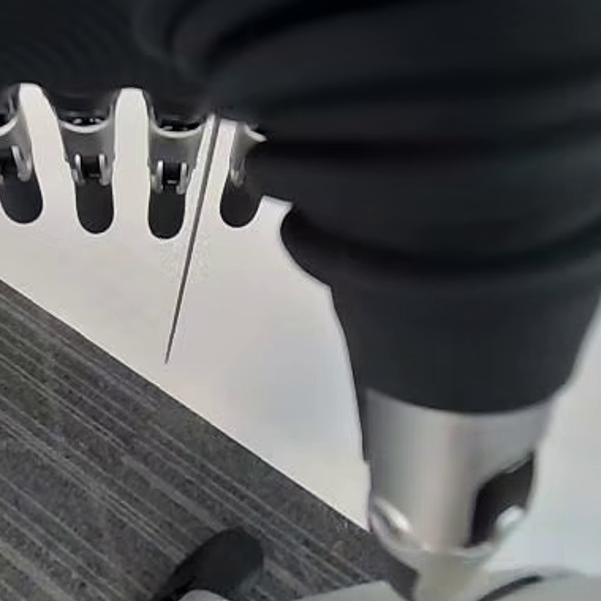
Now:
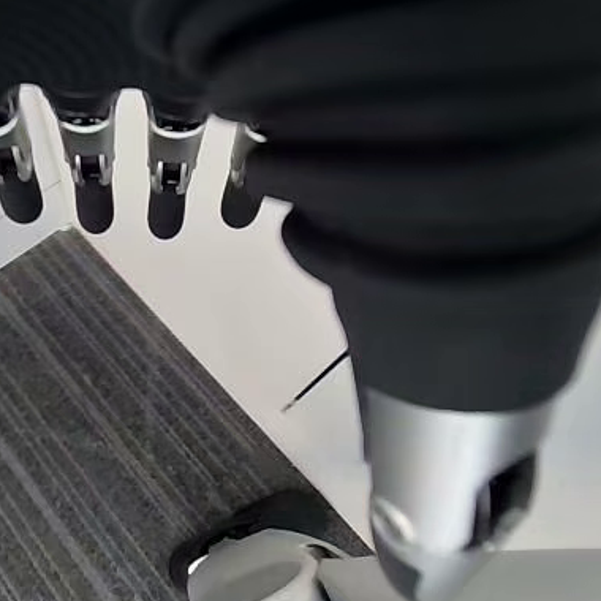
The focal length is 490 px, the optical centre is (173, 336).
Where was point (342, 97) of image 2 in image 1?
on the gripper
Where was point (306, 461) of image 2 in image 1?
[203, 401]
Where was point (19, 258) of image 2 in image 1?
out of view
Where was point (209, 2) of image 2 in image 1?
on the gripper
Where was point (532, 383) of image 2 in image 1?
on the gripper
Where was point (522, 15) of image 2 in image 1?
on the gripper
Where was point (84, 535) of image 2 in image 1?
[11, 531]
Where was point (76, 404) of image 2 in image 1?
out of view
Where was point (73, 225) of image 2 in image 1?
out of view
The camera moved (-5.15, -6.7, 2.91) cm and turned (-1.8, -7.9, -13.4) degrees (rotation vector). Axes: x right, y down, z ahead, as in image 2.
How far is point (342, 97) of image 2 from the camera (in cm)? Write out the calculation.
In image 1: it moves with the camera, so can't triangulate
Depth by eye ~ 4.8 cm
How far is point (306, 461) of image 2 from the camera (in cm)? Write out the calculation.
In image 1: (203, 401)
Lens distortion: small
Without the rotation = (203, 401) rotated by (1.8, 7.9, 13.4) degrees = (257, 400)
Parallax in y = 400 - 461 = -61 px
Pixels from centre = 400 - 336 = 64 px
Depth = (focal length * move down - pixels from centre * move ahead) / parallax = (490 * (-6.7) - 64 * 2.91) / (-61) = (-3283 - 186.24) / (-61) = -3469.24 / (-61) = 56.9 cm
